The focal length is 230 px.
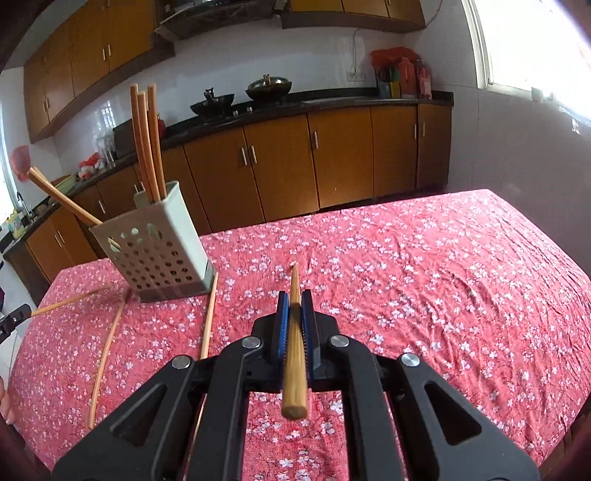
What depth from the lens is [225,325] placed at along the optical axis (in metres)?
0.243

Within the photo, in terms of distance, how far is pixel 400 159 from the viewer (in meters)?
1.445

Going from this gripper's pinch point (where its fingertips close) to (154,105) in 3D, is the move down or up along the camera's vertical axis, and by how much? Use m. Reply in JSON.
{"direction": "up", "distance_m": 0.140}

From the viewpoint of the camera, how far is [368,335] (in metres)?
0.208

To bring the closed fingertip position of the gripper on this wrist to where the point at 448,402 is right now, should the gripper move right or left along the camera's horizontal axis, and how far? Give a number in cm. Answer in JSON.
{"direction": "right", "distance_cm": 4.6}

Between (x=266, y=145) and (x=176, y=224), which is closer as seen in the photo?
(x=176, y=224)

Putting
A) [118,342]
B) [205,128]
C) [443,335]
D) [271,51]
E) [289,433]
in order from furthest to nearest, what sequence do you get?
[271,51] > [205,128] > [118,342] > [443,335] > [289,433]

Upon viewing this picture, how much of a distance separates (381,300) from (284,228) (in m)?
0.209

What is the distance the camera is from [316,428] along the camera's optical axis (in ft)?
0.461

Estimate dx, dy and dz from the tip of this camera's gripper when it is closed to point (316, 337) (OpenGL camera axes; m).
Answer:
(0.007, -0.001, 0.048)

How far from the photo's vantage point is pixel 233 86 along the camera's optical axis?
1.462 metres

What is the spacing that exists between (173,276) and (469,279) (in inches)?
15.38

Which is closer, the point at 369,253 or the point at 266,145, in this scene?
the point at 369,253

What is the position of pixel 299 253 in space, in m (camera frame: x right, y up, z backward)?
(0.006, -0.019, -0.333)

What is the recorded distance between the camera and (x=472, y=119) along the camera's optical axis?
3.568 ft

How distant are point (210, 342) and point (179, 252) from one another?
11.0cm

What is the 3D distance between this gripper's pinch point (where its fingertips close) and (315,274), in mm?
167

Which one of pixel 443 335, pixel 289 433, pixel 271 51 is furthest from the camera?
pixel 271 51

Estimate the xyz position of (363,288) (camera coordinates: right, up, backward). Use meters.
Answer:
(0.082, -0.058, -0.262)

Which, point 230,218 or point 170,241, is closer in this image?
point 170,241

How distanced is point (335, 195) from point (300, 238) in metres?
1.243

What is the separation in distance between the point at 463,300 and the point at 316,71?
6.365ft

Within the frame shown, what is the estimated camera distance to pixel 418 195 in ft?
5.453

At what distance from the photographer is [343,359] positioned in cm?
7.1

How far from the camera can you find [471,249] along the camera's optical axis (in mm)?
276

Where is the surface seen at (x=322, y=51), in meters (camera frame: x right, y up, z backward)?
(0.223, 1.553, -1.394)

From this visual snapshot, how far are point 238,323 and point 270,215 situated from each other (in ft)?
4.349
